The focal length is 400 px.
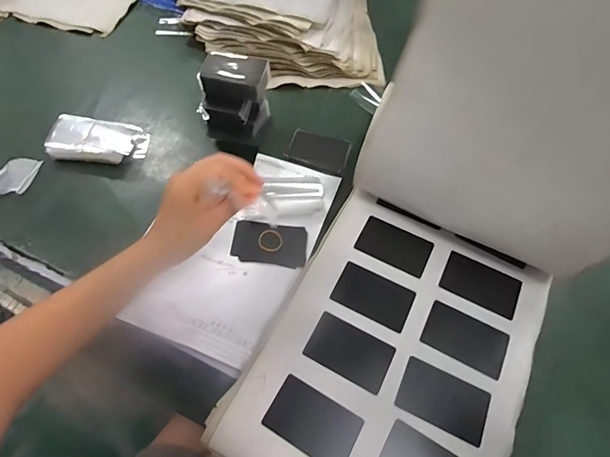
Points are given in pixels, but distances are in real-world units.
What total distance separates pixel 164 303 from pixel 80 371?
2.829ft

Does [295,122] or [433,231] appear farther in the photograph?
[295,122]

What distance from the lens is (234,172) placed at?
1.207 feet

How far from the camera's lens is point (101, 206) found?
54.7 cm

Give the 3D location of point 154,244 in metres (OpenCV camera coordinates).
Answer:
(-0.145, 0.015, 0.377)

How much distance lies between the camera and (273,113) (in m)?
0.629

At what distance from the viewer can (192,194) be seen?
0.361 m

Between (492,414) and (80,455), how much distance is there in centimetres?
112.3

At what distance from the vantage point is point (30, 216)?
0.528 m

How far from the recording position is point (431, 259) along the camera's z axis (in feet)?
1.541

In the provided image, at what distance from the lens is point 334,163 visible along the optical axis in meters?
0.588

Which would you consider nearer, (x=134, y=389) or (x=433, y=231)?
(x=433, y=231)

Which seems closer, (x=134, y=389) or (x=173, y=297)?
(x=173, y=297)

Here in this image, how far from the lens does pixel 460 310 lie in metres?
0.437

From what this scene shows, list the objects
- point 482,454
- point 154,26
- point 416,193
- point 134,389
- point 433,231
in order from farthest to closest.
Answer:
point 134,389 > point 154,26 > point 433,231 > point 416,193 > point 482,454

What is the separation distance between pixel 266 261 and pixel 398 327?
0.592ft

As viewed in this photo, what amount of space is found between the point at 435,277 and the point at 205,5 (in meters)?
0.632

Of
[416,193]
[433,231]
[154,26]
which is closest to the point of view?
[416,193]

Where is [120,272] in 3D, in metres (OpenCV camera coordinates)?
(-0.178, 0.043, 0.375)

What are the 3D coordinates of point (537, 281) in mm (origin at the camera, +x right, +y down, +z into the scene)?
(267, 61, 460)

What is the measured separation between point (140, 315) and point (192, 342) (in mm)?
67

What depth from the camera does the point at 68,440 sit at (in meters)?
1.058

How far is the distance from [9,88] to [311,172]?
52.6cm
